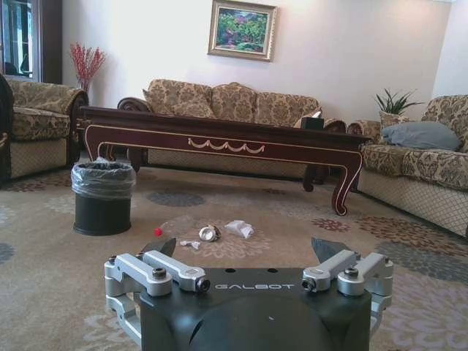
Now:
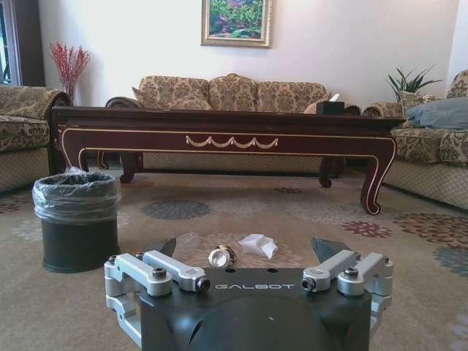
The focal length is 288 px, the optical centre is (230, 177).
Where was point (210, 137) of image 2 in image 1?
[208, 141]
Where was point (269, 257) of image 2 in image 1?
[246, 237]
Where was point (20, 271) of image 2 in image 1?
[58, 231]
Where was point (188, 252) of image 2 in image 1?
[184, 229]
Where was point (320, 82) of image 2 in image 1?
[314, 96]
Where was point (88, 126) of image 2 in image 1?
[108, 124]
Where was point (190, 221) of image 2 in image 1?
[187, 208]
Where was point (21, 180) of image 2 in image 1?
[44, 165]
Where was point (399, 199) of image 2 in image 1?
[368, 206]
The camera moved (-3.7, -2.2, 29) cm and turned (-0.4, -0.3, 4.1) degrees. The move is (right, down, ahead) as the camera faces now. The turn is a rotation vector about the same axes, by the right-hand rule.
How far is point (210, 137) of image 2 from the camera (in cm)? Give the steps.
In image 1: (208, 141)
Lens distortion: small
With the camera's turn undone = (208, 141) rotated by (0.4, 0.3, -4.1) degrees = (207, 141)
Shift in y = 141 - 137 = 4 px, too small to triangulate
Estimated depth ≈ 141.2 cm
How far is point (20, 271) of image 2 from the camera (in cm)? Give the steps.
In image 1: (58, 231)
Lens distortion: small
With the camera's turn undone = (58, 231) rotated by (0.4, 0.3, -4.1) degrees = (64, 241)
Shift in x = 64 - 20 = 44 px
Pixels from centre = 64 - 230 = -166 px
Depth = (focal length * move right - pixels from centre * move ahead) / shift = (288 * (-3.7) - (-166) * 29) / 44 = (-1065.6 - (-4814)) / 44 = 3748.4 / 44 = 85.2 cm
